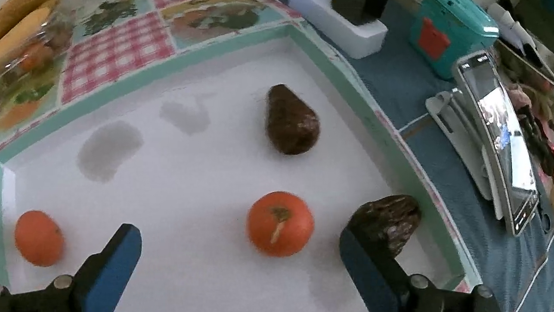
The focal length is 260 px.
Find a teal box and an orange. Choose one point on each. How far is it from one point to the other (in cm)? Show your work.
Teal box: pixel (437, 28), depth ≈ 19.2 cm
Orange: pixel (279, 220), depth ≈ 12.7 cm
Gap across the image ≈ 24.6 cm
Depth gap = 19.2 - 12.7 = 6.5 cm
Straight-line distance = √(gap across the image² + depth gap²) = √(24.6² + 6.5²) = 25.4 cm
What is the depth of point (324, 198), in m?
0.162
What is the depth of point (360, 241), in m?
0.090
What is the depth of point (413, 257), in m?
0.139
